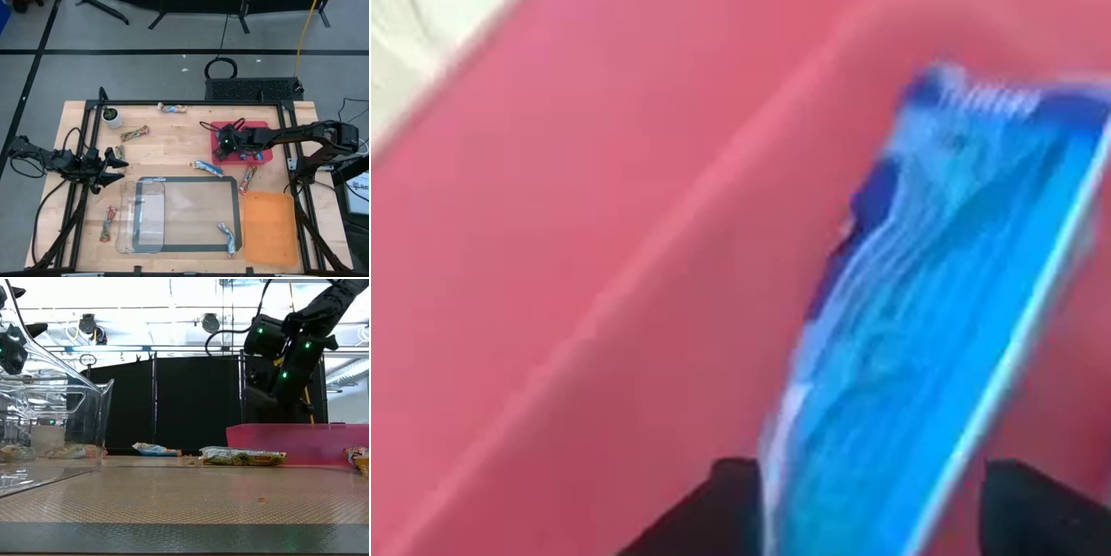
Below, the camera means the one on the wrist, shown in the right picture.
* **shallower of the surface at (591, 364) and the surface at (971, 422):** surface at (971, 422)
* **the blue bar at (910, 361) distance from viewpoint (centimeters):** 11.6
* **which farther the surface at (1046, 211) vs the surface at (545, 252):** surface at (545, 252)
* **the surface at (587, 47) depth value (centimeters):** 17.3
